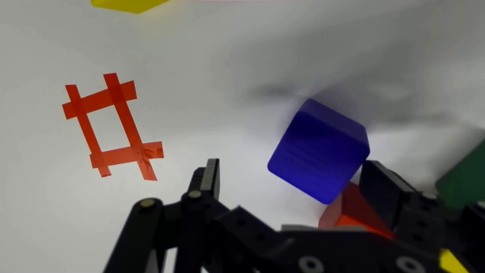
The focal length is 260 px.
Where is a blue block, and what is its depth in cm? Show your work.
Location: (320, 154)
Edge pixels: (286, 130), (355, 172)
Span in pixels = √((355 - 286)² + (172 - 130)²) = 81 px
Actual span ≈ 4.9 cm
Depth = focal length · actual span / span in pixels = 260 · 4.9 / 81 = 15.7 cm
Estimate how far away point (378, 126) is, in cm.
19.3
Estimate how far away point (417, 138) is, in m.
0.186
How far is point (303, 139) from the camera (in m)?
0.164
